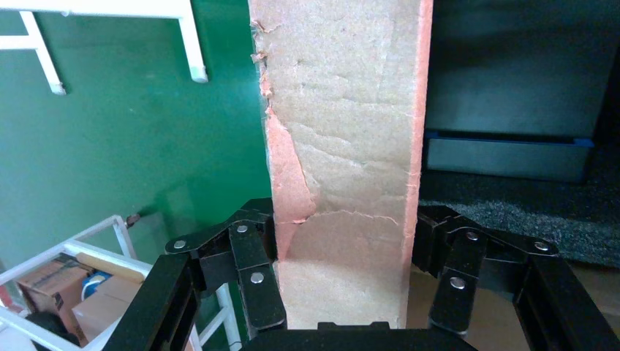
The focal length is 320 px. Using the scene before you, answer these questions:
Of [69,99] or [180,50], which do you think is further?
[69,99]

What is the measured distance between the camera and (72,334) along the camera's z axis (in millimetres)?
1364

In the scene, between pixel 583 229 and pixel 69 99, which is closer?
pixel 583 229

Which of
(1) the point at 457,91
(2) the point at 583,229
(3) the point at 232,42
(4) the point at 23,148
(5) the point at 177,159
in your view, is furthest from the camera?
(4) the point at 23,148

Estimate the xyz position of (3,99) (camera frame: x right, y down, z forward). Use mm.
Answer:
(-2066, -540, 2123)

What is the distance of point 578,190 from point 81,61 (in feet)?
6.685

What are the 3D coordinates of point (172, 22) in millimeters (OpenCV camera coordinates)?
(-557, -630, 1266)

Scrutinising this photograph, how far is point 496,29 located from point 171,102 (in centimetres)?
142.8

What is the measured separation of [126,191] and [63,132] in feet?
1.788

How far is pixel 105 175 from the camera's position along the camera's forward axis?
199.9cm

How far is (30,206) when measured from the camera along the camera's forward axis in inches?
107.35

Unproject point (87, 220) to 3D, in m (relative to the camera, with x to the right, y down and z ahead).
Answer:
(-1.689, 0.311, 2.382)

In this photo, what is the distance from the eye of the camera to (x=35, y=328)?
105.8cm

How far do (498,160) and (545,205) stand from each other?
0.249 feet

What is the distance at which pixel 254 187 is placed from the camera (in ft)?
4.899

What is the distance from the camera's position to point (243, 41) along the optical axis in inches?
46.09

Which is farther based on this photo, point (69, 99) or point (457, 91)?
point (69, 99)

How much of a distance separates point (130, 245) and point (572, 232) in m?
2.157

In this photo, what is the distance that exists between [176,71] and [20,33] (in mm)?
1119

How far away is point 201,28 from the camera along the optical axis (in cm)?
122.2

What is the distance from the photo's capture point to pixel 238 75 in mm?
1246

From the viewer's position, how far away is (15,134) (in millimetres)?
2264

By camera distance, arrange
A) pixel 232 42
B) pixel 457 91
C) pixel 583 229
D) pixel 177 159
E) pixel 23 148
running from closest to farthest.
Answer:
pixel 583 229
pixel 457 91
pixel 232 42
pixel 177 159
pixel 23 148
